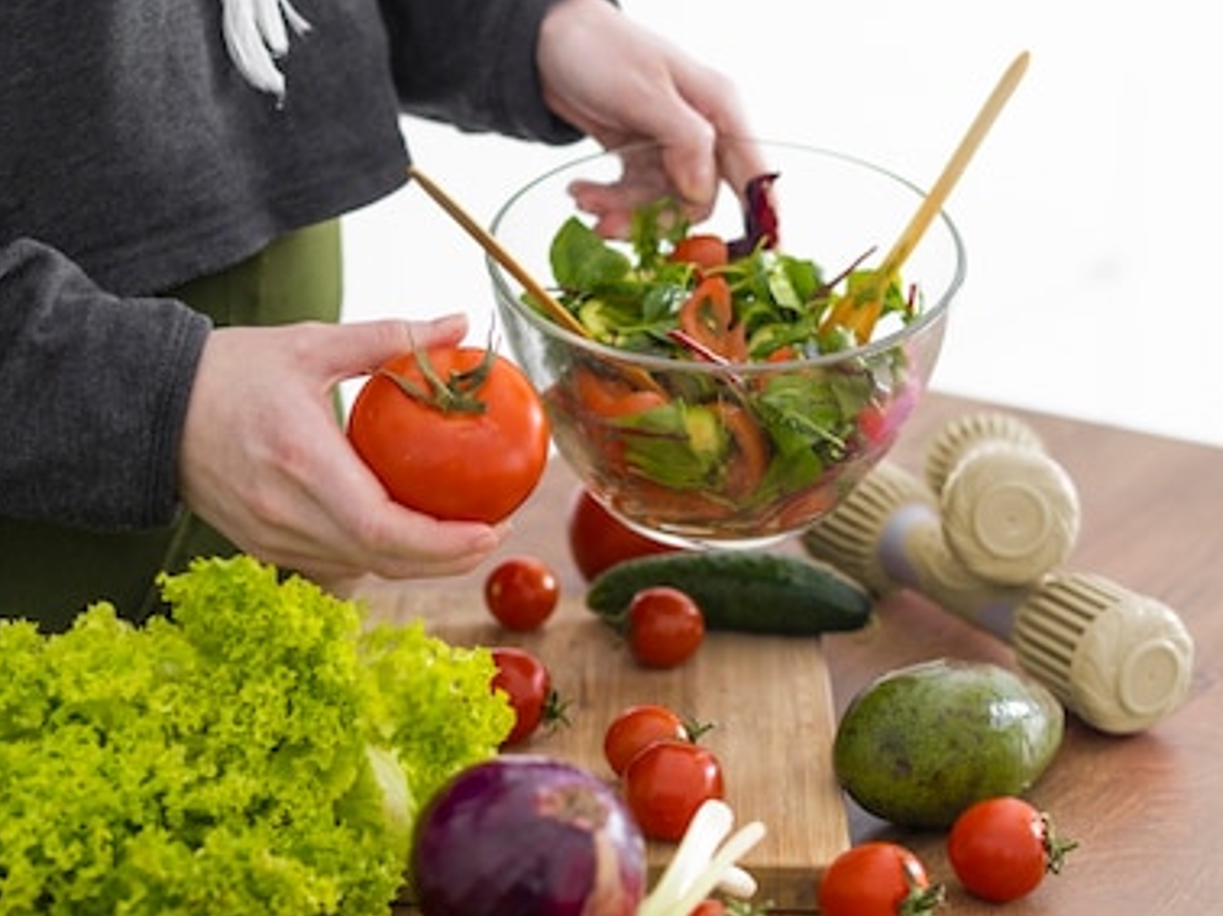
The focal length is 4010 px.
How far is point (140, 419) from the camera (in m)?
1.620
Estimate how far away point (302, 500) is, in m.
1.586
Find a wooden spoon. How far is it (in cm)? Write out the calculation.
Position in the image: (926, 212)
Edges: (846, 328), (1027, 53)
Size in the image = sqrt((1027 - 846)**2 + (328 - 53)**2) = 329 px
Real size ~ 14.1 cm
Distance from the camera = focal length * real size / size in the image = 4010 * 14.1 / 329 = 171.9 cm
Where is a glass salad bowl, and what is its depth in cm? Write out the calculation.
Position in the image: (723, 335)
Edges: (503, 322), (939, 344)
Size in the image = sqrt((939 - 503)**2 + (344 - 322)**2) = 437 px
Real size ~ 18.6 cm
Distance from the camera = focal length * real size / size in the image = 4010 * 18.6 / 437 = 170.7 cm
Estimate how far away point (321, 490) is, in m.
1.571
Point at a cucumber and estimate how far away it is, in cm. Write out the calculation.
Position in the image: (742, 590)
Edges: (596, 577), (871, 603)
Size in the image = sqrt((871 - 596)**2 + (603 - 577)**2) = 276 px
Real size ~ 12.9 cm
Distance from the camera = focal length * real size / size in the image = 4010 * 12.9 / 276 = 187.4 cm
